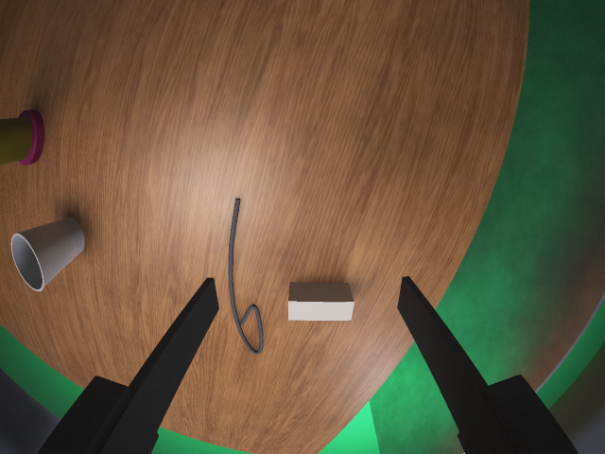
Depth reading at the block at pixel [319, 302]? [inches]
around 10.9 inches
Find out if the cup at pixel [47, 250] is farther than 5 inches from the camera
yes
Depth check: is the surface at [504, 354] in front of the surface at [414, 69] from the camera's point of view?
no
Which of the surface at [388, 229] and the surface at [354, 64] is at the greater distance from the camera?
the surface at [388, 229]
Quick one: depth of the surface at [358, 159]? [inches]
around 10.5 inches
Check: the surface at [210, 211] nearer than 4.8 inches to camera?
no
